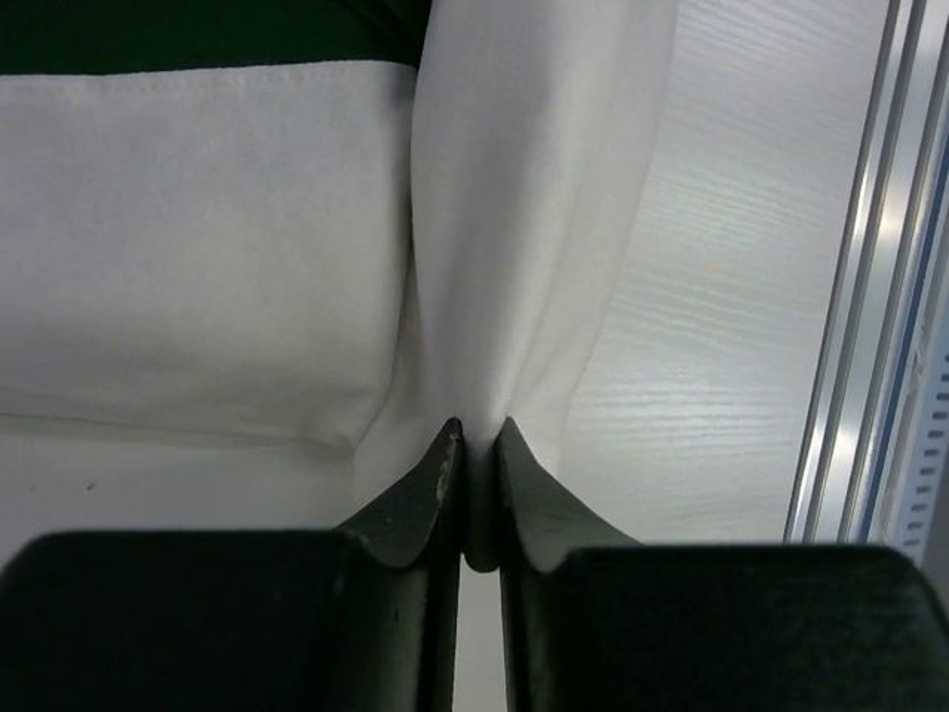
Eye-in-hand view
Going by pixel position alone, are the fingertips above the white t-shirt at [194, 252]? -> No.
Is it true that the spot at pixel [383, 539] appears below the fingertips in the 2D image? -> Yes.
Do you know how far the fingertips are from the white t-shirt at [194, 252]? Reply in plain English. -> The gap is 0.088 m.
